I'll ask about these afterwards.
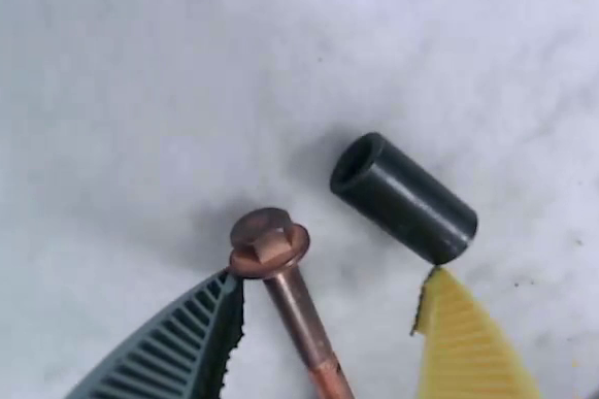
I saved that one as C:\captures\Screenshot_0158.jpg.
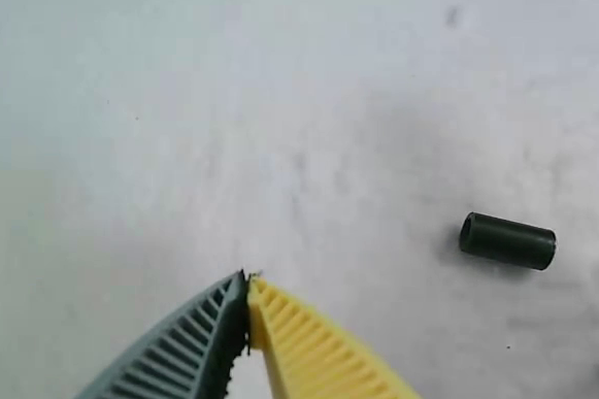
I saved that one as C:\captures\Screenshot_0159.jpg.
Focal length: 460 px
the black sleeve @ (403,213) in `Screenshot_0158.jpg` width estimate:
1.8cm
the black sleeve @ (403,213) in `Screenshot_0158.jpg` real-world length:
4.0cm
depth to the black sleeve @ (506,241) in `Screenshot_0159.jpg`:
20.3cm
